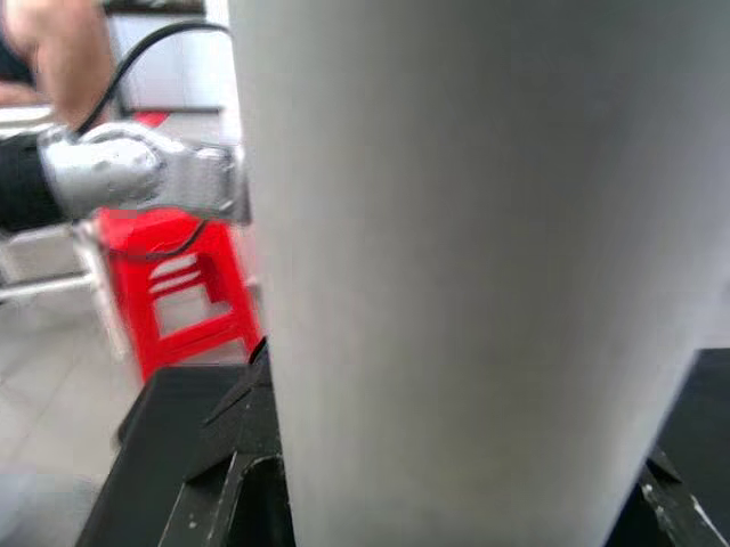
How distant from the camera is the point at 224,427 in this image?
67mm

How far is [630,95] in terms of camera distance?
3.9 cm

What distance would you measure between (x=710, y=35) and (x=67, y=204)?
30.6 cm

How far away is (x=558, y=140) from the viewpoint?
1.57 inches

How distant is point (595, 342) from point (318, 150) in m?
0.033

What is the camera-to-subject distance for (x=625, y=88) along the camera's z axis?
0.127ft

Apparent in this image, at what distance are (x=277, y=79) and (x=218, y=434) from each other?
1.94 inches

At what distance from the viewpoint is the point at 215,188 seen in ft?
0.959

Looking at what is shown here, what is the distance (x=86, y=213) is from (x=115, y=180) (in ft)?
0.089

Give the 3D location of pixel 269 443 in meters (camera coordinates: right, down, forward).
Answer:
(-0.014, 0.025, 0.064)

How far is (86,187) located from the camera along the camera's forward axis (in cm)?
26.7

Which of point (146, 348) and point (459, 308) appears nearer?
point (459, 308)

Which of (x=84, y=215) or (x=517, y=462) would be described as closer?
(x=517, y=462)

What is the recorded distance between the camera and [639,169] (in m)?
0.040

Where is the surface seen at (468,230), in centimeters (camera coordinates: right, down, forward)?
(0.9, -0.3, 4.3)

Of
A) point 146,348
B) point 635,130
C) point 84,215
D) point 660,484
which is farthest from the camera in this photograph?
point 146,348

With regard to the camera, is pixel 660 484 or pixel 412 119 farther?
pixel 660 484

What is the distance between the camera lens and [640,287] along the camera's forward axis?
0.044 metres

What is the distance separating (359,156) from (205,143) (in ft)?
0.917

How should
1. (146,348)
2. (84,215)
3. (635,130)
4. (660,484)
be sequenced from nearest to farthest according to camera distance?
(635,130), (660,484), (84,215), (146,348)

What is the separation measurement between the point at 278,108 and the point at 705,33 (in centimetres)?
3.6

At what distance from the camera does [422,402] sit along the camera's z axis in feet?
0.165

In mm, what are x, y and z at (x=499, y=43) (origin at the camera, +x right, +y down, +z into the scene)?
(11, -18, 38)
